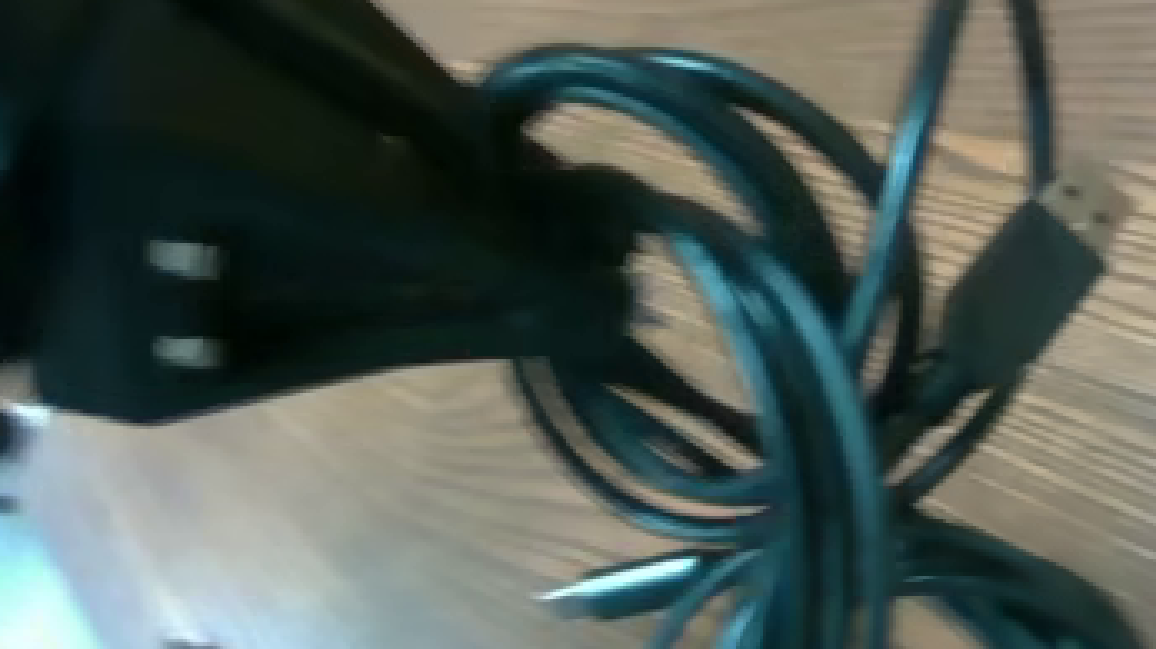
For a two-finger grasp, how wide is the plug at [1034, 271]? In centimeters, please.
Close to 1.5 cm.
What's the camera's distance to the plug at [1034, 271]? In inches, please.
I'd say 6.1 in.
